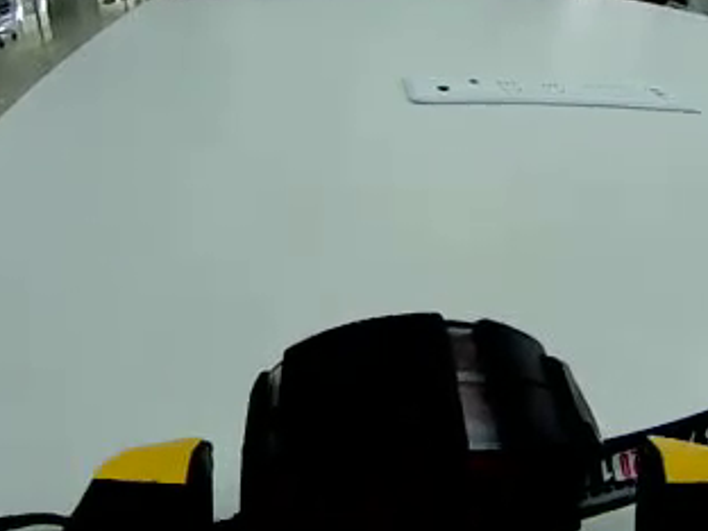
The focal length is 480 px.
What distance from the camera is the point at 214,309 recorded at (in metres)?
0.214

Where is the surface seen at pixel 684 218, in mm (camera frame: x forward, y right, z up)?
(249, 205, 27)

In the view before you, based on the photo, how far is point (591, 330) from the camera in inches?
7.65

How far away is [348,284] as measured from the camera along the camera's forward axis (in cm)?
22.3

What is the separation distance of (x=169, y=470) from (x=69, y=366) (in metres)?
0.140

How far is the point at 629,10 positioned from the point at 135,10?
37.83 inches

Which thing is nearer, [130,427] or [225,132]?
[130,427]

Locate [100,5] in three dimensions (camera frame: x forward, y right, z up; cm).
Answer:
(392.7, -274.3, 252.8)

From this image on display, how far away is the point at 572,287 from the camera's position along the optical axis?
0.705 feet

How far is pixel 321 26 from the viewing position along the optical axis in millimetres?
544

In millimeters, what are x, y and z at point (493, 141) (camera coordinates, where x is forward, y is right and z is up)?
(319, 96, 87)

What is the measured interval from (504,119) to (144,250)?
273 mm

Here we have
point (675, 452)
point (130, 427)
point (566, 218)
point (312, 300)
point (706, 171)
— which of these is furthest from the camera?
point (706, 171)

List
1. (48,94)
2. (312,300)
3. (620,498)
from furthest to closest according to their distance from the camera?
(48,94), (312,300), (620,498)

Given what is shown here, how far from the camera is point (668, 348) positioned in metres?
0.182

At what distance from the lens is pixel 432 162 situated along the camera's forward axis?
0.300 meters

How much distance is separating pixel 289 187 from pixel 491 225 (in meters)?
0.119

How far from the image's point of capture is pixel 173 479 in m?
0.084

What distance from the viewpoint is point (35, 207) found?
0.280m

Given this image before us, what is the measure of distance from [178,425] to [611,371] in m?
0.176

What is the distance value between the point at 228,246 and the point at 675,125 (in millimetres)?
386

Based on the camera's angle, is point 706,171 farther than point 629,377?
Yes

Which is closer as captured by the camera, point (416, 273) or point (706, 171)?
point (416, 273)
